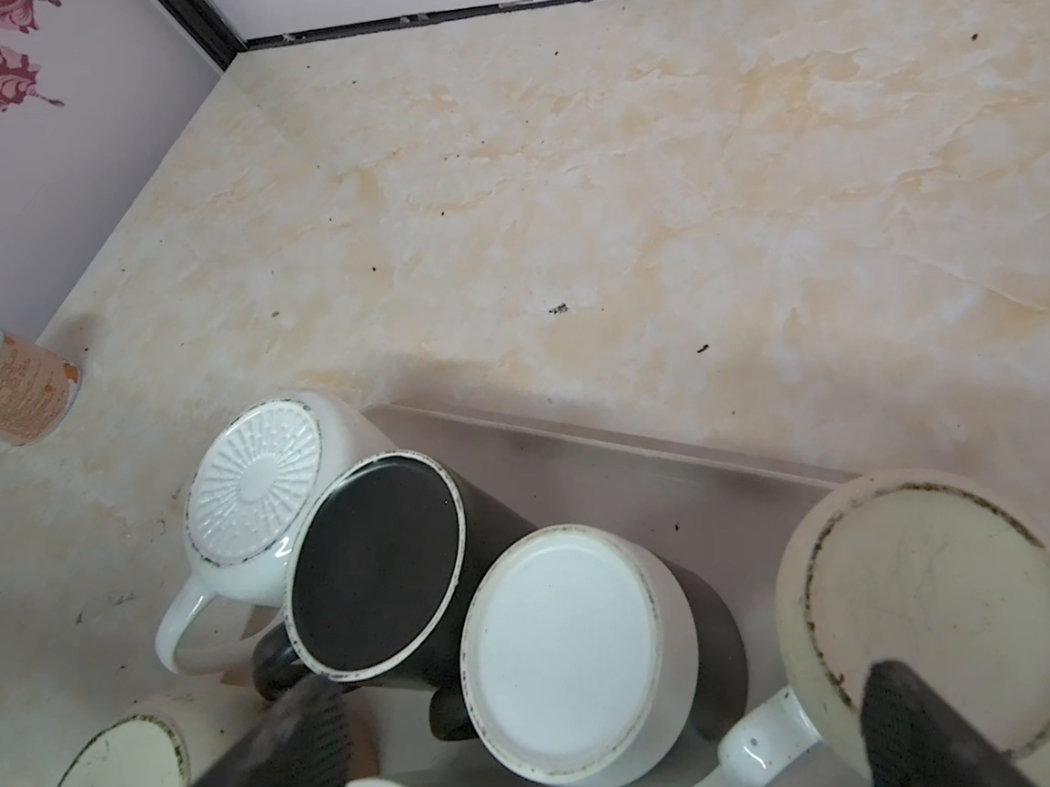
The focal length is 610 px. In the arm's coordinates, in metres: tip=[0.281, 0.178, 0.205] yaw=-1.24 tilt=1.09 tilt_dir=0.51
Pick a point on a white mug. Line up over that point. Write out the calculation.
White mug: at (296, 440)
Where the gripper would land: (729, 743)
Error right in the picture ≈ -0.180 m
Error up in the picture ≈ 0.117 m
Picture right, in the arm's axes = (cos(yaw), sin(yaw)) = (cos(-1.24), sin(-1.24)) = (0.325, -0.946)
Picture up, in the arm's axes = (-sin(yaw), cos(yaw)) = (0.946, 0.325)
Move = error right × picture right + error up × picture up = -0.180 × (0.325, -0.946) + 0.117 × (0.946, 0.325) = (0.052, 0.208) m
Goal = tip + move = (0.281, 0.178) + (0.052, 0.208) = (0.333, 0.386) m
Length of the move = √(0.052² + 0.208²) = 0.214 m
Lined up before moving (within 0.02 m)? 0.214 ≥ 0.02, so no
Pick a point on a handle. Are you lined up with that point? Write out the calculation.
Handle: at (775, 732)
Where the gripper would land: (729, 743)
Error right in the picture ≈ 0.015 m
Error up in the picture ≈ 0.002 m
Picture right, in the arm's axes = (cos(yaw), sin(yaw)) = (cos(-1.24), sin(-1.24)) = (0.325, -0.946)
Picture up, in the arm's axes = (-sin(yaw), cos(yaw)) = (0.946, 0.325)
Move = error right × picture right + error up × picture up = 0.015 × (0.325, -0.946) + 0.002 × (0.946, 0.325) = (0.007, -0.014) m
Goal = tip + move = (0.281, 0.178) + (0.007, -0.014) = (0.288, 0.164) m
Length of the move = √(0.007² + (-0.014)²) = 0.016 m
Lined up (within 0.02 m)? 0.016 < 0.02, so yes
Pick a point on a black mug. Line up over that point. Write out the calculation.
Black mug: at (399, 543)
Where the gripper would land: (729, 743)
Error right in the picture ≈ -0.111 m
Error up in the picture ≈ 0.062 m
Picture right, in the arm's axes = (cos(yaw), sin(yaw)) = (cos(-1.24), sin(-1.24)) = (0.325, -0.946)
Picture up, in the arm's axes = (-sin(yaw), cos(yaw)) = (0.946, 0.325)
Move = error right × picture right + error up × picture up = -0.111 × (0.325, -0.946) + 0.062 × (0.946, 0.325) = (0.023, 0.125) m
Goal = tip + move = (0.281, 0.178) + (0.023, 0.125) = (0.304, 0.303) m
Length of the move = √(0.023² + 0.125²) = 0.127 m
Lined up before moving (within 0.02 m)? 0.127 ≥ 0.02, so no
